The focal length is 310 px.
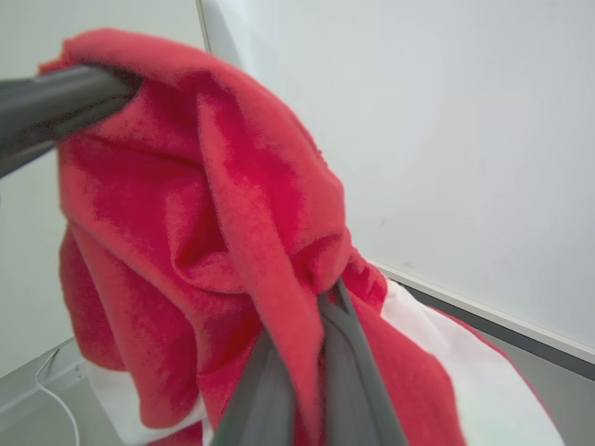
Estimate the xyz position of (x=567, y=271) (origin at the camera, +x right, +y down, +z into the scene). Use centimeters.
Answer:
(38.7, 6.7, 39.7)

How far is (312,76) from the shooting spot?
569 mm

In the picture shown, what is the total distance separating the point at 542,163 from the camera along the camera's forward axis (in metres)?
0.383

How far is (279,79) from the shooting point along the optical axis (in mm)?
616

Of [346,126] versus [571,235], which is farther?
[346,126]

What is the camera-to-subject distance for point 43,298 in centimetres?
49.1

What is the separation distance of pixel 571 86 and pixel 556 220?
0.562ft

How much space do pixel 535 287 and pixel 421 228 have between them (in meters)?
0.196

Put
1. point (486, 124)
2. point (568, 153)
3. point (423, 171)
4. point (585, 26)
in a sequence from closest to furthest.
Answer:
point (585, 26) < point (568, 153) < point (486, 124) < point (423, 171)

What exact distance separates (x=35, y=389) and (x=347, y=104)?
71.3 centimetres

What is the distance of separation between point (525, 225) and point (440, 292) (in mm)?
181

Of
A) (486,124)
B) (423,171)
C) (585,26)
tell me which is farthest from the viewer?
(423,171)

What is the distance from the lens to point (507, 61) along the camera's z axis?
372 millimetres

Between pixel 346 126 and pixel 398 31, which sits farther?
pixel 346 126

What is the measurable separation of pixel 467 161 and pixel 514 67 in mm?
131

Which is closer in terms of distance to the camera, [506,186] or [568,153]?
[568,153]

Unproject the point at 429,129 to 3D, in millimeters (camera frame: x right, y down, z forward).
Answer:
(205, -145, 468)

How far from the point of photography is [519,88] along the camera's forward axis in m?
0.373

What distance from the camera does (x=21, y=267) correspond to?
0.464m

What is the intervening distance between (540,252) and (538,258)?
1.1 cm

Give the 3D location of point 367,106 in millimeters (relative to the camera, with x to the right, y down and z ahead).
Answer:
(119, -197, 522)

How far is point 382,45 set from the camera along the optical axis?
0.470 metres

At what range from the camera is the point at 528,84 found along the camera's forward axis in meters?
0.366
